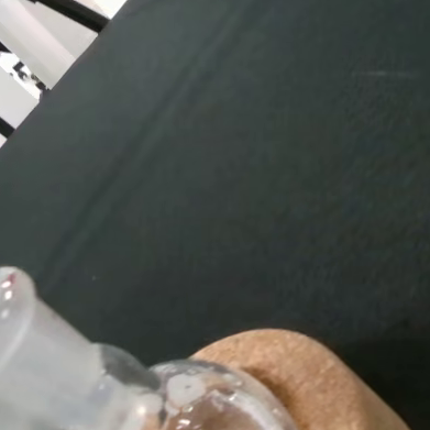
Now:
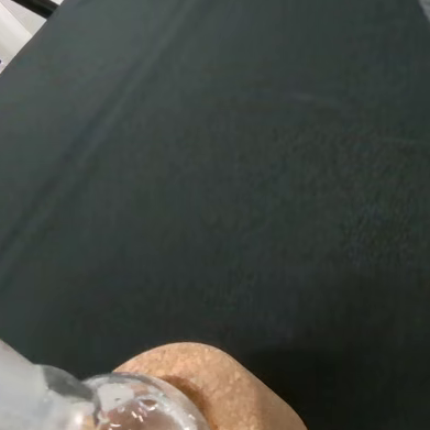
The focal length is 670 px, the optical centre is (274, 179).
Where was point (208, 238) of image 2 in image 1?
[276, 226]
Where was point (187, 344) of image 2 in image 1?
[265, 331]
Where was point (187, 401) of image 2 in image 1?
[269, 396]
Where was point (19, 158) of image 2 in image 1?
[71, 164]
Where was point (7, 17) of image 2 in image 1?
[60, 50]
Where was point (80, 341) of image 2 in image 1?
[138, 343]
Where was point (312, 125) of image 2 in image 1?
[390, 100]
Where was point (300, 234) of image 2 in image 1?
[385, 215]
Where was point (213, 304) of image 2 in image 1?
[287, 296]
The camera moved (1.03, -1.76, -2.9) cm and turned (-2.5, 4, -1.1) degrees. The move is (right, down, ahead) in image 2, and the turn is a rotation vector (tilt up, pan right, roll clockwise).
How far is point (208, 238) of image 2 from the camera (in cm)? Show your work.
In image 1: (276, 226)
Lens distortion: small
Corrected for the turn = (276, 226) rotated by (2.5, -4, 1.1) degrees = (229, 196)
Disparity in y = 196 - 238 = -42 px
Pixels from centre = 196 - 179 = 17 px
Depth = (focal length × move down - pixels from centre × move ahead) / disparity = (670 × (-1.76) - 17 × (-2.9)) / (-42) = (-1179.2 - (-49.3)) / (-42) = -1129.9 / (-42) = 26.9 cm
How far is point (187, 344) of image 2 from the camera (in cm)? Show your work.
In image 1: (265, 331)
Lens distortion: small
Corrected for the turn = (265, 331) rotated by (2.5, -4, 1.1) degrees = (216, 300)
Disparity in y = 300 - 344 = -44 px
Pixels from centre = 300 - 179 = 121 px
Depth = (focal length × move down - pixels from centre × move ahead) / disparity = (670 × (-1.76) - 121 × (-2.9)) / (-44) = (-1179.2 - (-350.9)) / (-44) = -828.3 / (-44) = 18.8 cm
